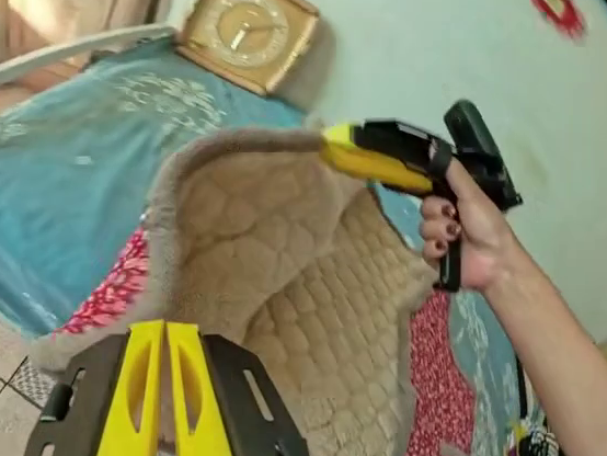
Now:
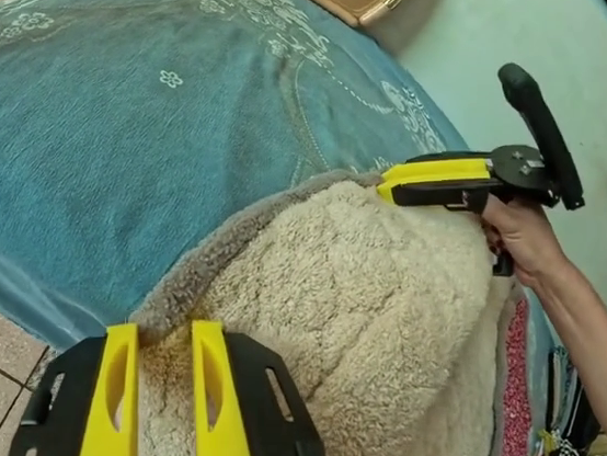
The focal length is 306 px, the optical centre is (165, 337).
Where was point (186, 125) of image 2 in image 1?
[86, 185]
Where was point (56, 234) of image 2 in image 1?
[16, 233]
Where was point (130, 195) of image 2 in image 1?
[50, 217]
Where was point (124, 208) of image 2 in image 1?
[46, 222]
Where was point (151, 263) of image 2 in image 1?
[55, 244]
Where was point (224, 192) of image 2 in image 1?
[97, 214]
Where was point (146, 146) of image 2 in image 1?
[62, 196]
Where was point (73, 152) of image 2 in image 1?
[28, 199]
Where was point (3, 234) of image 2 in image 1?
out of view
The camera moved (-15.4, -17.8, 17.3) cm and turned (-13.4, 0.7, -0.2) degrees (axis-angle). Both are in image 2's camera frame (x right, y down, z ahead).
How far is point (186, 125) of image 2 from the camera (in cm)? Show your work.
In image 1: (86, 185)
Lens distortion: too large to triangulate
Estimated depth ≈ 22.1 cm
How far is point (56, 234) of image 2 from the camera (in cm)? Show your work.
In image 1: (16, 233)
Lens distortion: too large to triangulate
Estimated depth ≈ 19.0 cm
